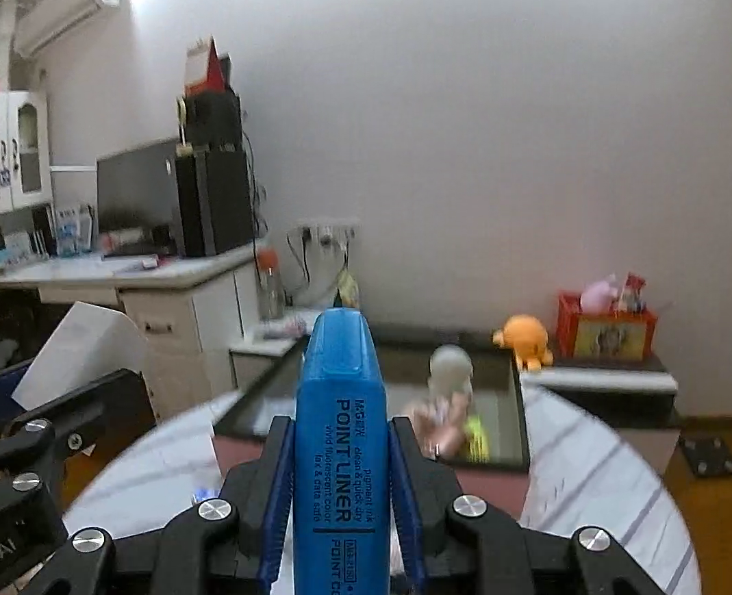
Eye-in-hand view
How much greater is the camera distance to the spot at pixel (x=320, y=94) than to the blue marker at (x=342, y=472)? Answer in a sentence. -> The spot at pixel (x=320, y=94) is farther by 1301 mm.
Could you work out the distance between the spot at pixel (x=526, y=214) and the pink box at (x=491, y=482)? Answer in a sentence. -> I get 1223 mm.
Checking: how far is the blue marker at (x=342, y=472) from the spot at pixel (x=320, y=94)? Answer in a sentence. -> They're about 1524 mm apart.
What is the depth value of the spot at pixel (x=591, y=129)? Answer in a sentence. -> That's 1205 mm.
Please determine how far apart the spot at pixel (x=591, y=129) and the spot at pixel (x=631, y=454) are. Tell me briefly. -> Somewhere around 1228 mm.
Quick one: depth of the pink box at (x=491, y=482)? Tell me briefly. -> Looks like 293 mm.
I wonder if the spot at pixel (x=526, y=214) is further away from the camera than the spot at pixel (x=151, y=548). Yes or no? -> yes
